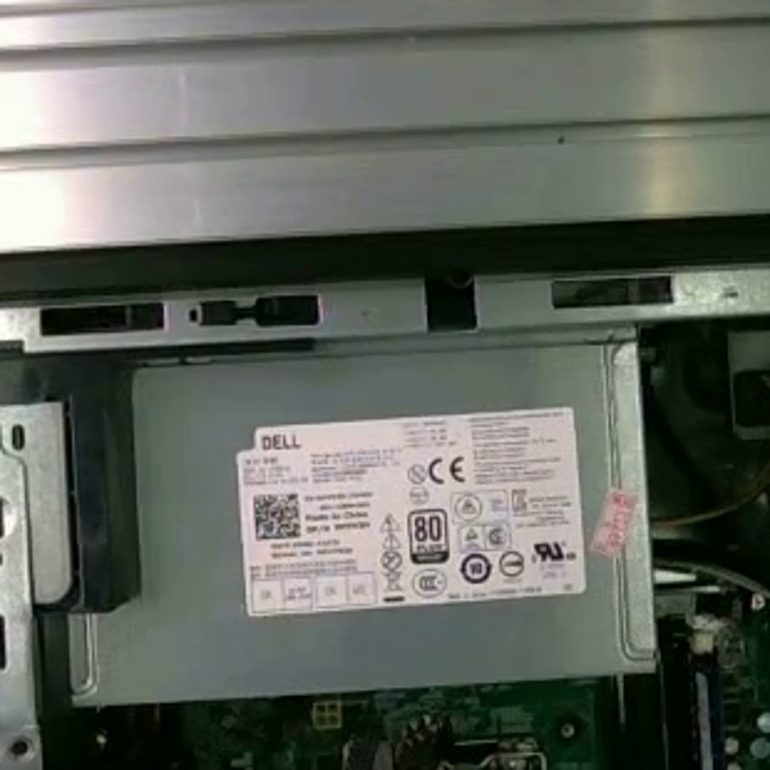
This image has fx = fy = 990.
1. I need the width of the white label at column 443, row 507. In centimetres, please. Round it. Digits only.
4
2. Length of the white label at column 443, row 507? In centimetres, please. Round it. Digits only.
8
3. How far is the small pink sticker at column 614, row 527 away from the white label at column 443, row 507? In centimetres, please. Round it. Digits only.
4
